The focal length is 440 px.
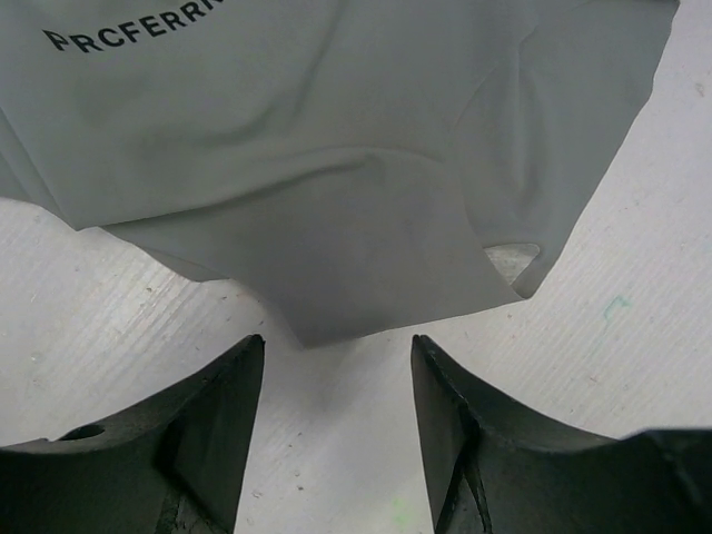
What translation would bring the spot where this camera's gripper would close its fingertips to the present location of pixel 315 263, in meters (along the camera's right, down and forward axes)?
(-0.011, -0.027, 0.027)

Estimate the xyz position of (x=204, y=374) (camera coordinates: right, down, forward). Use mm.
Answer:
(-39, 25, 105)

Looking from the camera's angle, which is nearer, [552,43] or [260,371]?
[260,371]

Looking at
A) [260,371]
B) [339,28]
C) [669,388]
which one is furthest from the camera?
[669,388]

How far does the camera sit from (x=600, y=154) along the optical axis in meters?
0.191

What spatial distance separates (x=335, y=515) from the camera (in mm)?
193

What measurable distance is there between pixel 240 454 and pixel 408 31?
16.1 cm

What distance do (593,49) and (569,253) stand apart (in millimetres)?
88

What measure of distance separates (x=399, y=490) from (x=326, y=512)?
34mm

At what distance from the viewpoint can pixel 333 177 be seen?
17.1 cm

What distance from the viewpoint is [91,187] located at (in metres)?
0.154

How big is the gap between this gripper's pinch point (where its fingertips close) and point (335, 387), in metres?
0.044

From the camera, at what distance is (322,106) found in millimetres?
167

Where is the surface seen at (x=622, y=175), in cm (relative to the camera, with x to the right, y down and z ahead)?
(11.7, -4.3, 19.5)

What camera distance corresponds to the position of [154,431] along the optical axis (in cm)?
7.1

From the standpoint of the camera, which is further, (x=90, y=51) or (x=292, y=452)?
(x=292, y=452)

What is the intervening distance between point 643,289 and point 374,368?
0.135 meters

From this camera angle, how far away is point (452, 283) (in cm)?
18.6

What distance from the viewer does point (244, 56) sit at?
159 mm

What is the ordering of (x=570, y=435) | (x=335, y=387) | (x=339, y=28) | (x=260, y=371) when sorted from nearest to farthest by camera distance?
(x=570, y=435) → (x=260, y=371) → (x=339, y=28) → (x=335, y=387)

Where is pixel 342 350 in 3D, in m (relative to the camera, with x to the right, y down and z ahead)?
(-0.009, 0.034, 0.182)

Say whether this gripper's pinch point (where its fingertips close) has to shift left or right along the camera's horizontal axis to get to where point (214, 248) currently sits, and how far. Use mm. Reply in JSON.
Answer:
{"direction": "left", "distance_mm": 49}

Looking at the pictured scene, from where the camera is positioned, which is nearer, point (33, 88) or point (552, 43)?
point (33, 88)

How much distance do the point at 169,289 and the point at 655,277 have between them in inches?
8.60

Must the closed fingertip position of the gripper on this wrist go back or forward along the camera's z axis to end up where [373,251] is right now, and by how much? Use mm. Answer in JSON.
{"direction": "forward", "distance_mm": 30}

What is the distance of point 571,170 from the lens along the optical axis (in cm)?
18.9

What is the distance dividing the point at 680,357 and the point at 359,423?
0.538 ft
